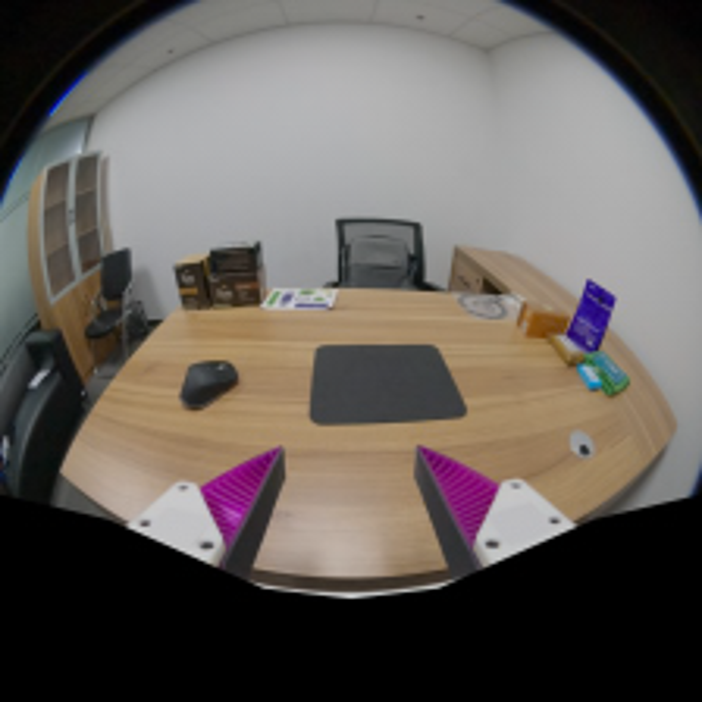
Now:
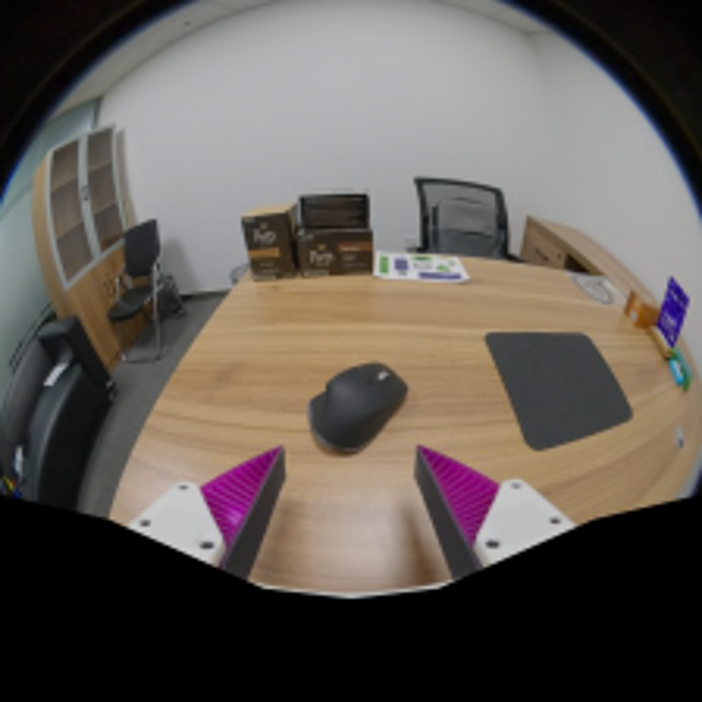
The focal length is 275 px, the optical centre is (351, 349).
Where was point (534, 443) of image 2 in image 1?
[317, 419]
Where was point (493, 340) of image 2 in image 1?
[323, 350]
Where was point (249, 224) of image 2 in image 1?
[178, 269]
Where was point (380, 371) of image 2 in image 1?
[221, 364]
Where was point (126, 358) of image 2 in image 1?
[98, 373]
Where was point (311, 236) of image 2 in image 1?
[217, 279]
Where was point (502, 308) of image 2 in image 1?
[350, 327]
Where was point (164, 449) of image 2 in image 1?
[110, 407]
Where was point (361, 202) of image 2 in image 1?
[250, 253]
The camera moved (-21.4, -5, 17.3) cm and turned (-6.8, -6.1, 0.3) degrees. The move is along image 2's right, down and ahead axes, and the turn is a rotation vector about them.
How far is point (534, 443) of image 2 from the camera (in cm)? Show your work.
Same point in image 1: (317, 419)
Lens distortion: too large to triangulate
Depth ≈ 24.3 cm
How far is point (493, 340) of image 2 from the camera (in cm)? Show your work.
Same point in image 1: (323, 350)
Lens distortion: too large to triangulate
Depth ≈ 37.7 cm
